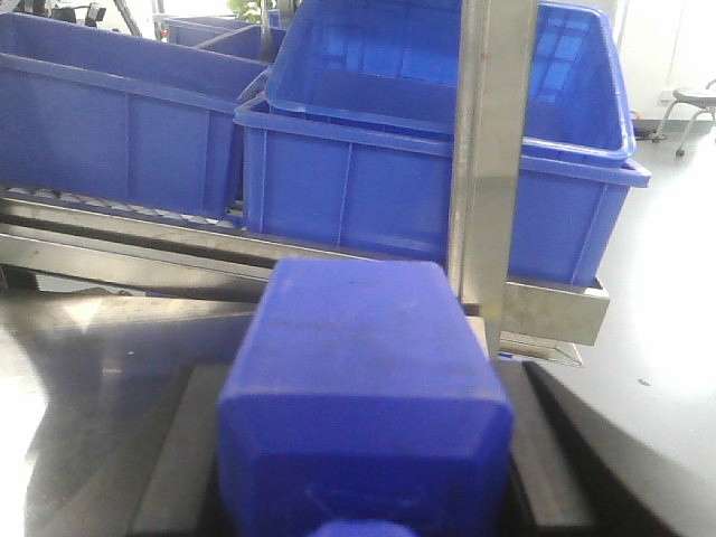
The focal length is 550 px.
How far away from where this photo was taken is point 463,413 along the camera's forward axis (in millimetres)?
75

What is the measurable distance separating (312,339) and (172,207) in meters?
0.700

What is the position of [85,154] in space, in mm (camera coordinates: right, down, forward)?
(-348, -122, 717)

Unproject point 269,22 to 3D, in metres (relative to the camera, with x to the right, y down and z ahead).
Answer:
(-0.163, -0.418, 1.028)

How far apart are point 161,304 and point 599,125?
0.566 metres

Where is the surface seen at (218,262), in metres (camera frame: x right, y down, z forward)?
(-0.165, 0.014, 0.661)

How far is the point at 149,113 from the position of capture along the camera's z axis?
0.694 meters

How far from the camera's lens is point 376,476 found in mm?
75

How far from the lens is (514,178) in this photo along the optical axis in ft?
1.810

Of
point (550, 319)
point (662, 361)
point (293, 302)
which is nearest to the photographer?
point (293, 302)

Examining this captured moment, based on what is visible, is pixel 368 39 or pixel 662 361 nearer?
pixel 368 39

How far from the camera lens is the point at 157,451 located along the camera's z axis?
84 millimetres

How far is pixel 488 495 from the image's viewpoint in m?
0.079

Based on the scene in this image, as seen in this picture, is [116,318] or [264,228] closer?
[116,318]

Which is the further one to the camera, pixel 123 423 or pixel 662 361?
pixel 662 361

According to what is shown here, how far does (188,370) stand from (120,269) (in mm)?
604

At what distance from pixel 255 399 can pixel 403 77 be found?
86.7 centimetres

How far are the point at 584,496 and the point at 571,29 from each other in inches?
33.48

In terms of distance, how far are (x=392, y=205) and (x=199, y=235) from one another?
0.765 ft

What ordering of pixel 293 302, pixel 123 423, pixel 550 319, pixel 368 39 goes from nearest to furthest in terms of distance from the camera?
pixel 293 302 < pixel 123 423 < pixel 550 319 < pixel 368 39

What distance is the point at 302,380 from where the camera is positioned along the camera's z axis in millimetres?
78

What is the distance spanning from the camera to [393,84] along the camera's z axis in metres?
0.876

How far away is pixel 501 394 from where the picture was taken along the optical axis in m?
0.077
